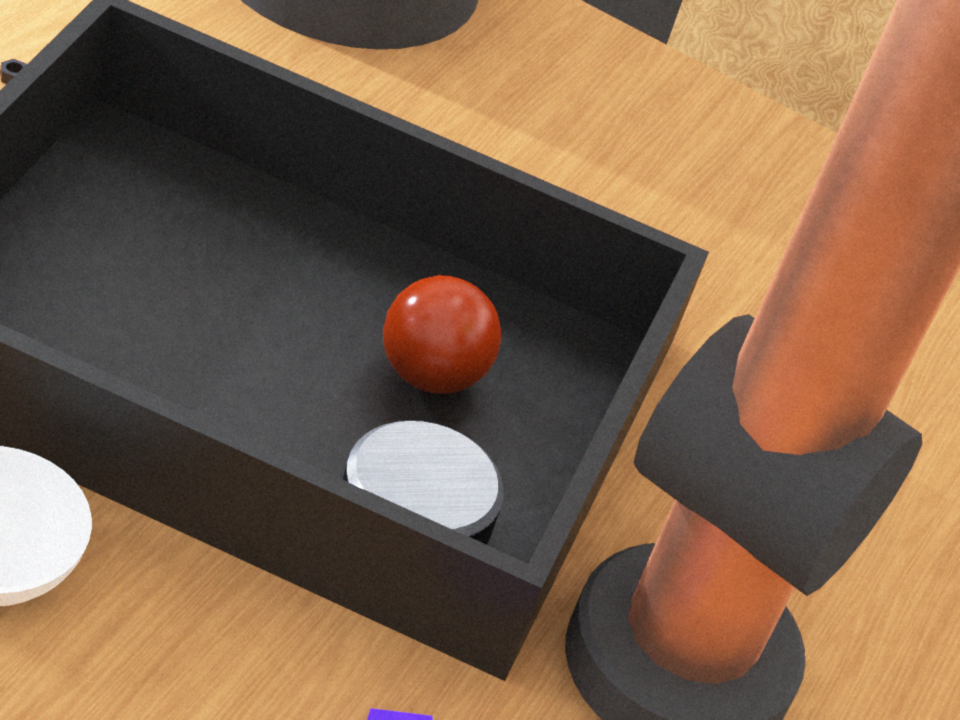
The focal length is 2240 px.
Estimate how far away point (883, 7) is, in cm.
211.5
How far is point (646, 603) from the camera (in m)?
1.123
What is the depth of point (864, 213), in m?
0.930
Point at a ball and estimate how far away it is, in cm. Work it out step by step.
Position in the image: (442, 334)
Opposite edges: (383, 335), (500, 335)
Size in pixels = 500 − 383 = 117 px
Real size ≈ 6.5 cm
Depth = focal length × real size ÷ size in pixels = 2240 × 6.5 ÷ 117 = 124.4 cm
